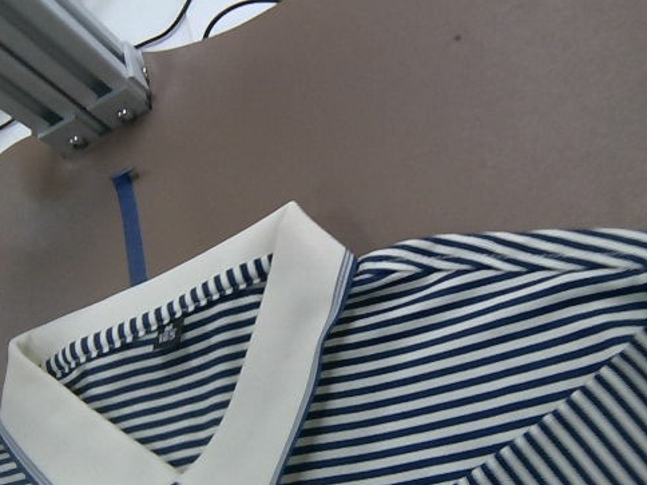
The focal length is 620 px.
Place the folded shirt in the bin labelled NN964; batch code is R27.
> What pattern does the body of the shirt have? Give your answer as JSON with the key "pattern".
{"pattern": "stripes"}
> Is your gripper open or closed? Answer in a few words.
Can't tell, gripper isn't visible
> The collar at pixel 231,384: less than 20 centimetres from camera?
no
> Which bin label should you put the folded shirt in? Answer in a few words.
Bin NN964
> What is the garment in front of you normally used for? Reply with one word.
Wearing
> Depth to the point at 108,181, please. Measure in cm. Number only.
34.2
